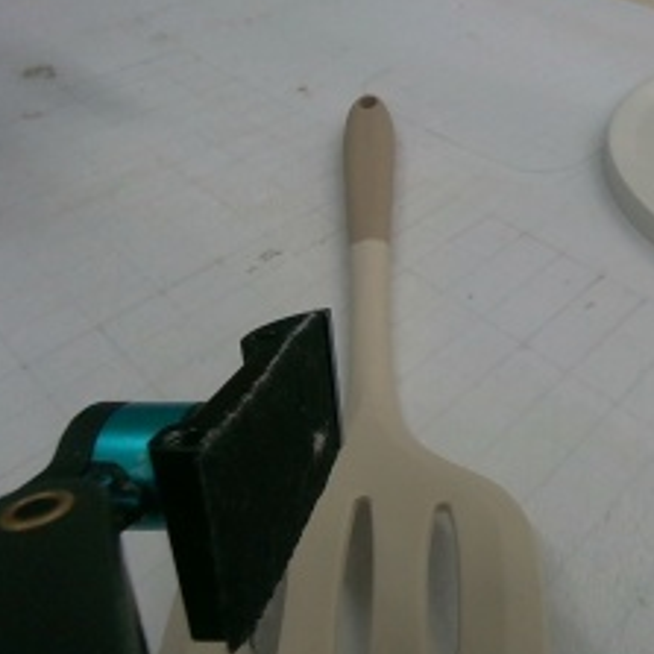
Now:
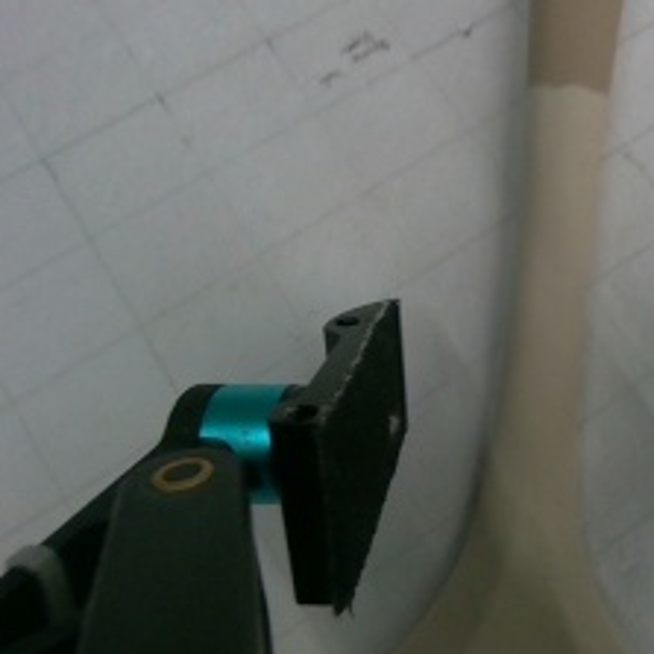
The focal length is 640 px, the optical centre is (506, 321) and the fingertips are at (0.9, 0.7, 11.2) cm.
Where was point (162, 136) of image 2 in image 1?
[163, 308]
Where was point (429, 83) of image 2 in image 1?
[303, 263]
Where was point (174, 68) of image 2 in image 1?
[168, 278]
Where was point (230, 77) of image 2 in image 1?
[199, 278]
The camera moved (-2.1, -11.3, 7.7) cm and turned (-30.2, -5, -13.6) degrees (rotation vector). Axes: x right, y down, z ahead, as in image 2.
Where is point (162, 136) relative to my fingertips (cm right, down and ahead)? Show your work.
In image 1: (163, 308)
Lens distortion: small
Without the rotation = (163, 308) rotated by (30.2, 5, 13.6) degrees = (230, -151)
Disparity in y = -151 - 136 = -287 px
Pixels from centre = -151 - 321 = -472 px
Depth = (focal length * move down - pixels from centre * move ahead) / disparity = (640 * (-11.3) - (-472) * 7.7) / (-287) = (-7232 - (-3634.4)) / (-287) = -3597.6 / (-287) = 12.5 cm
Right of the camera = (x - centre x) * depth / focal length = (162 - 506) * 12.5 / 640 = -6.7 cm
Down from the camera = (y - centre y) * depth / focal length = (136 - 321) * 12.5 / 640 = -3.6 cm
From the fingertips = (right, down, depth) - fingertips = (-6.7, -3.6, 12.5) - (0.9, 0.7, 11.2) = (-7.6, -4.3, 1.3) cm
Would closing now pinch that exact spot? no
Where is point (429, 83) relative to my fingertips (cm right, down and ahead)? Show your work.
In image 1: (303, 263)
Lens distortion: small
Without the rotation = (303, 263) rotated by (30.2, 5, 13.6) degrees = (392, -178)
Disparity in y = -178 - 83 = -261 px
Pixels from centre = -178 - 321 = -499 px
Depth = (focal length * move down - pixels from centre * move ahead) / disparity = (640 * (-11.3) - (-499) * 7.7) / (-261) = (-7232 - (-3842.3)) / (-261) = -3389.7 / (-261) = 13.0 cm
Right of the camera = (x - centre x) * depth / focal length = (429 - 506) * 13.0 / 640 = -1.6 cm
Down from the camera = (y - centre y) * depth / focal length = (83 - 321) * 13.0 / 640 = -4.8 cm
From the fingertips = (right, down, depth) - fingertips = (-1.6, -4.8, 13.0) - (0.9, 0.7, 11.2) = (-2.5, -5.5, 1.8) cm
Would closing now pinch that exact spot? no
